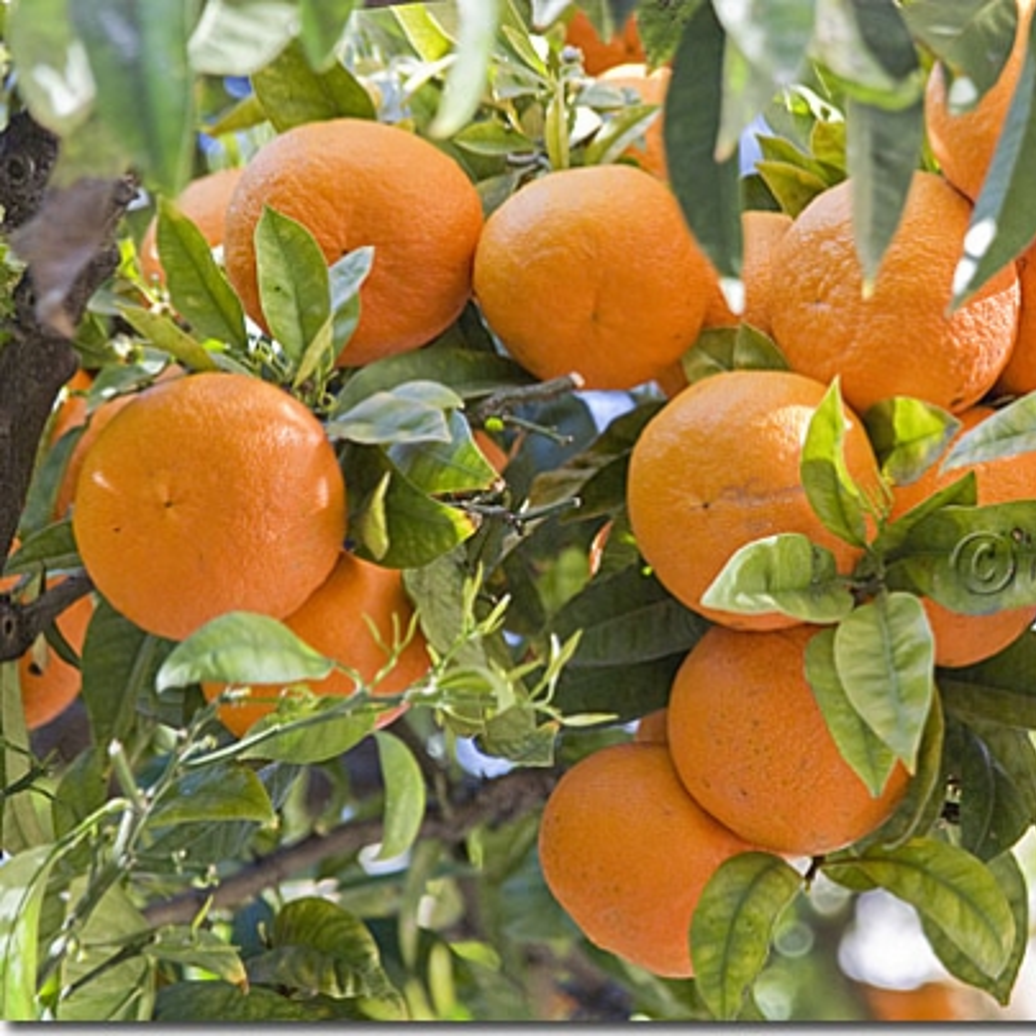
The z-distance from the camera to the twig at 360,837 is 110.7 centimetres.
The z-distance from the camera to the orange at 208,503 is 82.4 centimetres.
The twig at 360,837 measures 0.9 centimetres across.
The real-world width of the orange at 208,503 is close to 7.4 centimetres.
